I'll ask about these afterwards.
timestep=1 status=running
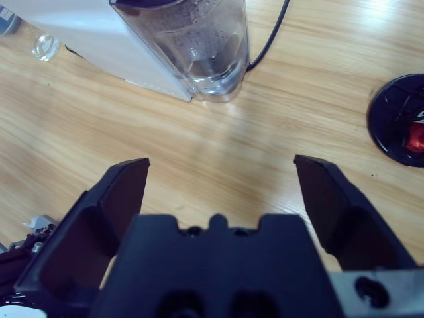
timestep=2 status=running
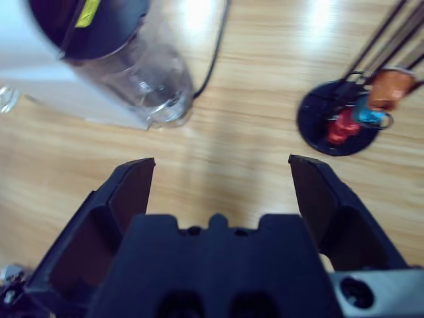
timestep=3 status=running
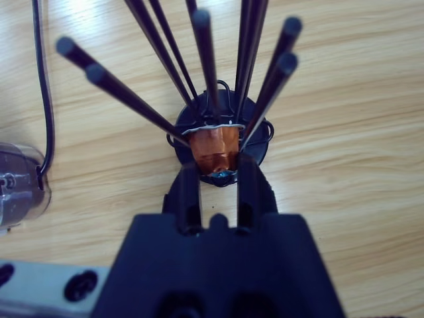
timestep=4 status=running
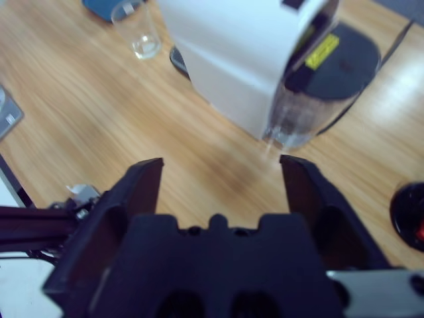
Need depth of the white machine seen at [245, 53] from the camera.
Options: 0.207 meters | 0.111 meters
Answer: 0.207 meters
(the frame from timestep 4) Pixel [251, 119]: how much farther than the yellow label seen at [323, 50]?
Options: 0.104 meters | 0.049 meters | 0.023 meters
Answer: 0.104 meters
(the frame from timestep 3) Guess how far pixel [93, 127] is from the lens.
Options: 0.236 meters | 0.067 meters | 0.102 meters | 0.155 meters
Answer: 0.236 meters
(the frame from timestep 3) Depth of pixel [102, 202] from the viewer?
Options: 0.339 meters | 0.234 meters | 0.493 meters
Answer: 0.234 meters
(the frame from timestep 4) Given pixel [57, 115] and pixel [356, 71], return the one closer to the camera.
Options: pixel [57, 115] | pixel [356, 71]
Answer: pixel [356, 71]
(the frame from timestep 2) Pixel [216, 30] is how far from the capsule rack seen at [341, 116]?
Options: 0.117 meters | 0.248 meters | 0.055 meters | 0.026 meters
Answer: 0.248 meters
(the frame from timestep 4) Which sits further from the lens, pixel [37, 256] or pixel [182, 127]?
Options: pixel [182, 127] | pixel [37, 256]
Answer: pixel [182, 127]
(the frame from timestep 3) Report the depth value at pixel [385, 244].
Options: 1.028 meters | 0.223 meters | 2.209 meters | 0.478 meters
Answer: 0.223 meters
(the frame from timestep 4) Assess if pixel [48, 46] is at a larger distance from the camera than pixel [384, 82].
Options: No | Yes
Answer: Yes
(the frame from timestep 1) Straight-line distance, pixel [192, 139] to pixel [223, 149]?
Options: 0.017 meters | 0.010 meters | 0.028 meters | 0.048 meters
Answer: 0.048 meters
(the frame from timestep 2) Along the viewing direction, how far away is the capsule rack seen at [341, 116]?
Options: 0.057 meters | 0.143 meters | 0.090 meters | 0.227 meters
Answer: 0.227 meters
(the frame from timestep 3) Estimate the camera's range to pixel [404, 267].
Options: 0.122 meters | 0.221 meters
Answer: 0.221 meters
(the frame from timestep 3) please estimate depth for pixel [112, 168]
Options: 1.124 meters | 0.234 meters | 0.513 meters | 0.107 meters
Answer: 0.234 meters
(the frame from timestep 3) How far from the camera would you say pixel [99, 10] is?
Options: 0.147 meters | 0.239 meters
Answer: 0.239 meters
